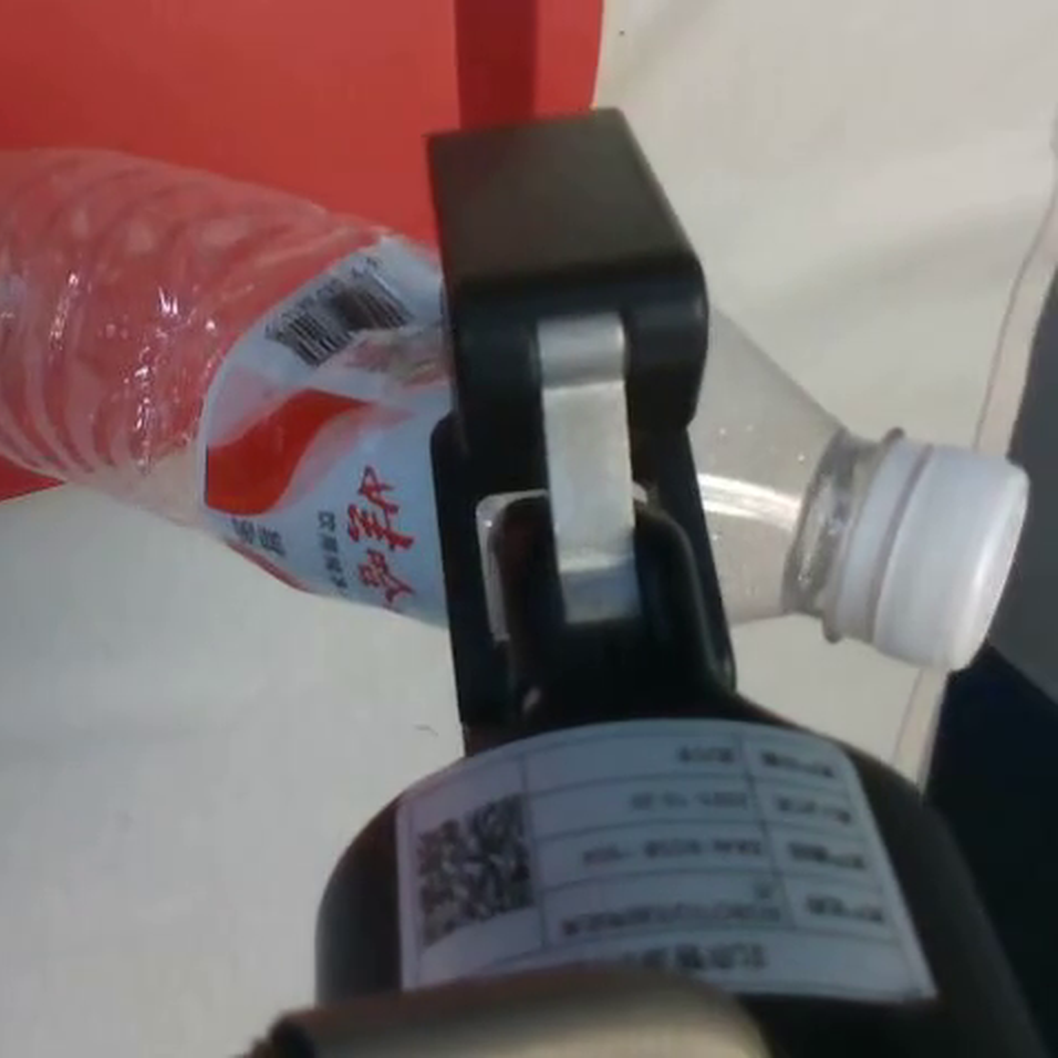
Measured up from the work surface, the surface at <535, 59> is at 0.03 meters.
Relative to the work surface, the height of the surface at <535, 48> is 0.03 meters.
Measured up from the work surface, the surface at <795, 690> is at 0.00 meters.
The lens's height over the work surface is 0.39 meters.
